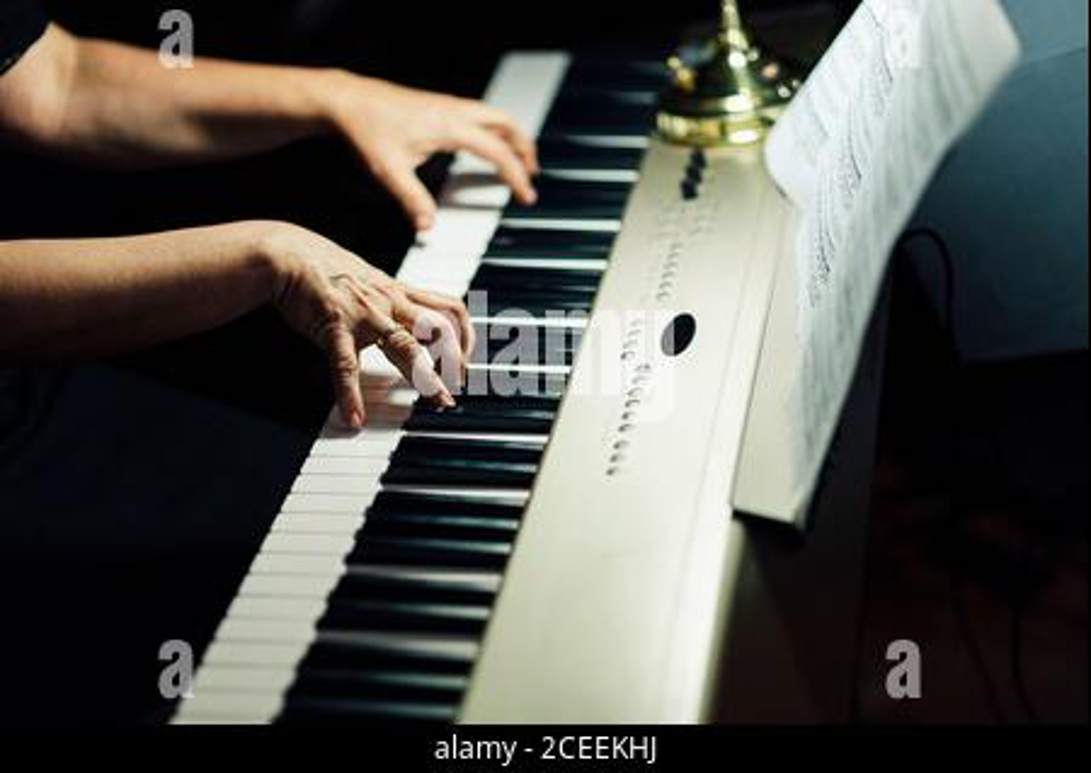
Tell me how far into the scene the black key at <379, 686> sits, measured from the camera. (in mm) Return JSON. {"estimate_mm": 1243}
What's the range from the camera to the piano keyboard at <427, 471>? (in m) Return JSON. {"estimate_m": 1.386}
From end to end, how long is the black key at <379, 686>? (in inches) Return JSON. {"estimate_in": 4.0}
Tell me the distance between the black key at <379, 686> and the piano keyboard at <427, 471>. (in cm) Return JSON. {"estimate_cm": 18.9}
